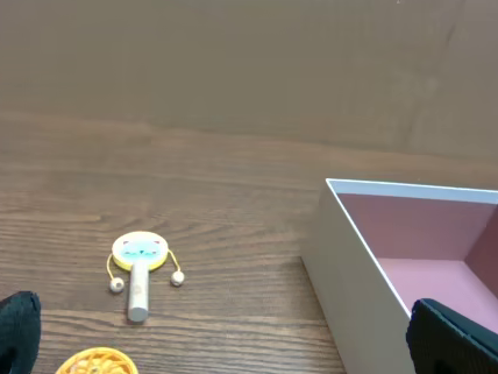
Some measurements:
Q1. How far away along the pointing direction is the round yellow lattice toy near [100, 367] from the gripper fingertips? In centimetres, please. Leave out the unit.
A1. 8.2

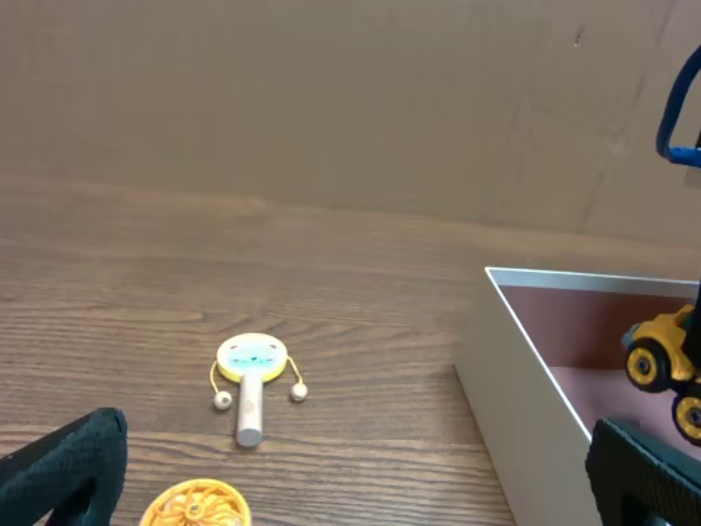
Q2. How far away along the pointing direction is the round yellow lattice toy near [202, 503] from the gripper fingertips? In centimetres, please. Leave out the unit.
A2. 8.2

